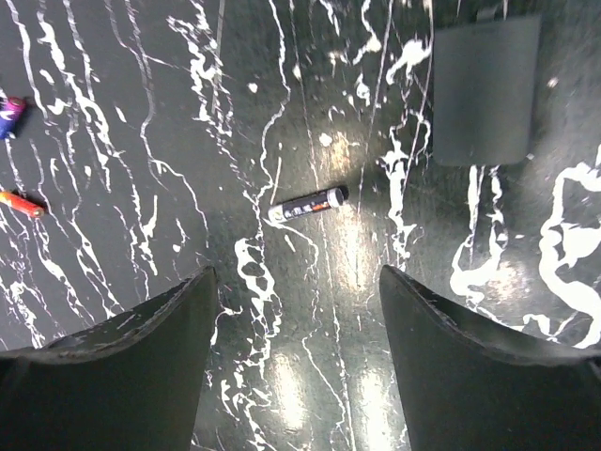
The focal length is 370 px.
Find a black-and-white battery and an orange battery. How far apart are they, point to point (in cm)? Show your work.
Black-and-white battery: pixel (326, 199), depth ~ 19.0 cm
Orange battery: pixel (11, 199), depth ~ 30.8 cm
Difference in the image plane ~ 25.9 cm
Depth difference = 30.8 - 19.0 = 11.8 cm
Distance = sqrt(difference in the image plane**2 + depth difference**2) = sqrt(25.9**2 + 11.8**2) = 28.5 cm
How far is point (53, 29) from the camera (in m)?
0.24
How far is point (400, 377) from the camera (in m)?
0.12
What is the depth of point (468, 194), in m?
0.17
